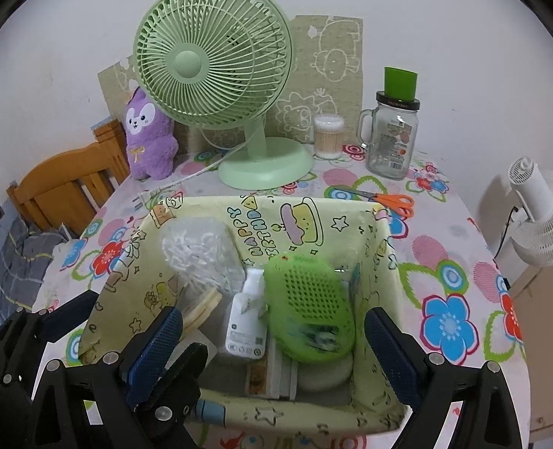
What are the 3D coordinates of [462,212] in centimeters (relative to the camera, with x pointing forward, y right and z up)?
(28.9, 30.2, 2.7)

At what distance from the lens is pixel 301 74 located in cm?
38.5

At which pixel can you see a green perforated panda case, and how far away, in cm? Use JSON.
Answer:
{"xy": [313, 306], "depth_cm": 15.9}

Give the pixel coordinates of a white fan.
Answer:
[543, 216]

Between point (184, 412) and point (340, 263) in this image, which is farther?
point (340, 263)

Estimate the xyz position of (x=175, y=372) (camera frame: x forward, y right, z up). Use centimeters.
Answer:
(8.0, -4.4, -6.4)

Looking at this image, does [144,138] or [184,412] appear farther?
[144,138]

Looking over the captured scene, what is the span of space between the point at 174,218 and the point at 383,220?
6.85 inches

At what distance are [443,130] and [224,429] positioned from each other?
648 millimetres

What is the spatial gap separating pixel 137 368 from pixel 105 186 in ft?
2.320

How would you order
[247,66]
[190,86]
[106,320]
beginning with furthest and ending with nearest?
[190,86] > [247,66] > [106,320]

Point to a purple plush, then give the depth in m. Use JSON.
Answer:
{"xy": [148, 137], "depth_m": 0.388}

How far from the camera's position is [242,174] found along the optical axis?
369 millimetres

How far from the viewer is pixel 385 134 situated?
316mm

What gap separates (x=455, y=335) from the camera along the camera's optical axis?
162 mm

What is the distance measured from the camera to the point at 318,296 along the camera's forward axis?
16.6 cm

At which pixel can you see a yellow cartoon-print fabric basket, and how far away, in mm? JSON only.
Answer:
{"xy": [382, 257], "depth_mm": 136}

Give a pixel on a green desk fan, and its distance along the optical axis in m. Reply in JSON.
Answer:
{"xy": [213, 62], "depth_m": 0.198}

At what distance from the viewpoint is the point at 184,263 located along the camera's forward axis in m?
0.184

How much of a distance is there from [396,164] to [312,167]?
0.146m

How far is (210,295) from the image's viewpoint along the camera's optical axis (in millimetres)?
168

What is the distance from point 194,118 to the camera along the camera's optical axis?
0.272 meters

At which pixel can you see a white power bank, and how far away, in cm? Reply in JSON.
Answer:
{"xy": [246, 318], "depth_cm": 14.9}
